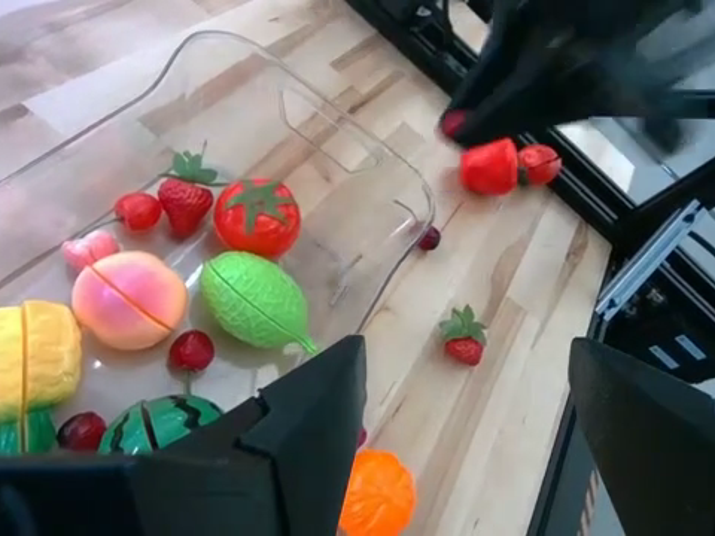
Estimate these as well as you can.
Which has less clearance from the photo's bottom edge, the green fruit at x=253, y=297 or the tomato at x=258, y=216?

the green fruit

Printing this photo line by line beginning at the top, would the tomato at x=258, y=216 start printing later than the green fruit at x=253, y=297?

no

Suppose the robot is aiming for the red cherry at x=191, y=349 but is positioned above the strawberry at x=462, y=332 by mistake. To fix this, should it move right or left?

left

Scanning this image right to left, as in Arabic, would you reach the red cherry at x=191, y=349 after or before the centre?

after

If you subtract the horizontal image position of the strawberry at x=462, y=332 from that of the tomato at x=258, y=216, measured from the left edge, is the result positive?

no

Viewing the camera frame correctly, on which side of the gripper is the green fruit at x=253, y=297, left or right?

left

